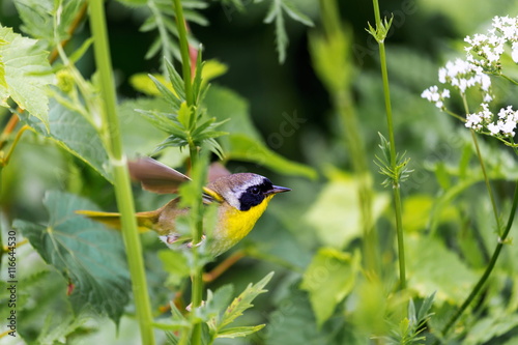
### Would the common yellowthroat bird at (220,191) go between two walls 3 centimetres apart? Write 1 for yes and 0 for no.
0

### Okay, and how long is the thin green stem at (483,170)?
7.5 centimetres.

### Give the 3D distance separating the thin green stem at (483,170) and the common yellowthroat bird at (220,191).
15.4 centimetres.

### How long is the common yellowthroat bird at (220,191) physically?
12.1 centimetres.

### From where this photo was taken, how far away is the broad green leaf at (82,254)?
68.3 centimetres.

